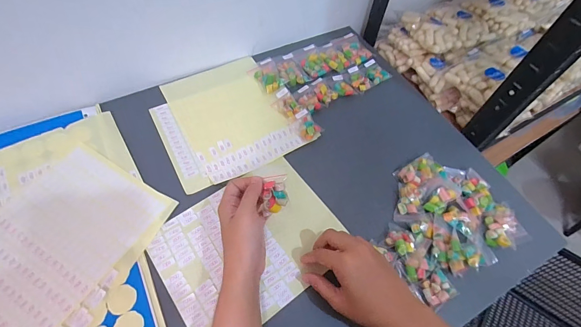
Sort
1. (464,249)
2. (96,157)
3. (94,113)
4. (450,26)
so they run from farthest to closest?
(450,26) → (94,113) → (96,157) → (464,249)

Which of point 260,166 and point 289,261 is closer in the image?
point 289,261

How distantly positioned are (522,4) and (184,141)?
693 millimetres

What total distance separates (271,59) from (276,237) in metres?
0.314

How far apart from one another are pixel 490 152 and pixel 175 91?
1.065 m

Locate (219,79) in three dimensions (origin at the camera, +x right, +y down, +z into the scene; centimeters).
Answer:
(-11.9, -14.1, 51.8)

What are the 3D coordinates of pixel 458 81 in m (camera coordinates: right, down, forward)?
(0.274, -0.134, 0.503)

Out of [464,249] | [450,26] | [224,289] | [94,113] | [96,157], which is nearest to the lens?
[224,289]

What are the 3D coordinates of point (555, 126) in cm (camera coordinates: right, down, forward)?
(95.0, -13.1, 110.4)

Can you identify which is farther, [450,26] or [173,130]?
[450,26]

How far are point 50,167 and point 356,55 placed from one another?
0.501m

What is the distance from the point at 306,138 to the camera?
454 millimetres

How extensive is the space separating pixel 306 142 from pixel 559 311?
1363 mm

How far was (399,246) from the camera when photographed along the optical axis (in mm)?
369

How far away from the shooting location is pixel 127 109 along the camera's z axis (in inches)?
18.46

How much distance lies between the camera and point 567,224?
1503 mm

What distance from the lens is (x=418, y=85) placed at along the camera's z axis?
564 millimetres

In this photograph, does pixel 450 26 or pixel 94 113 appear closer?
pixel 94 113

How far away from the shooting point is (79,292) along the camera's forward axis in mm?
333

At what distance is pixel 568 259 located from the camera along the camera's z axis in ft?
3.376

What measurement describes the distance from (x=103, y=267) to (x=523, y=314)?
151.7 cm

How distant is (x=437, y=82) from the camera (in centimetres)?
52.3

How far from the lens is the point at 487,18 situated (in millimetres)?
594
